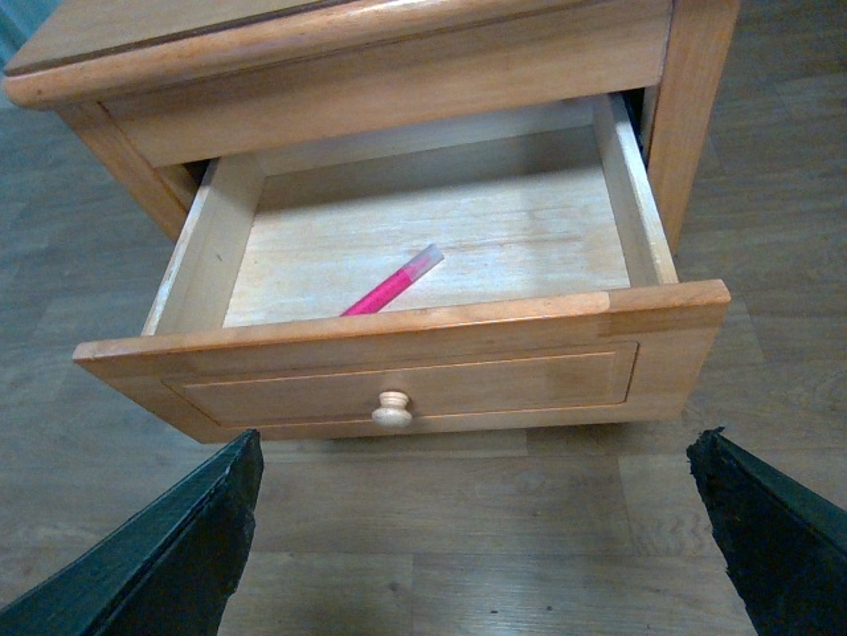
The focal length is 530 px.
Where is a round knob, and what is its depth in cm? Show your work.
Pixel: (392, 416)
Opposite edges: (392, 391), (392, 427)
Size in the image = 427 - 391 = 36 px
True size: about 2.2 cm
Distance from the camera = focal length * true size / size in the image = 530 * 2.2 / 36 = 32.4 cm
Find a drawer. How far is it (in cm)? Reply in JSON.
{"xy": [553, 317], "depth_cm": 25.7}
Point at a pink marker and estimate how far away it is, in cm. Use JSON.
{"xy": [430, 257], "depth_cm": 43.4}
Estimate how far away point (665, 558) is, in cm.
53.5
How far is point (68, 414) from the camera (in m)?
0.80
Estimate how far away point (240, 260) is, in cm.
47.6
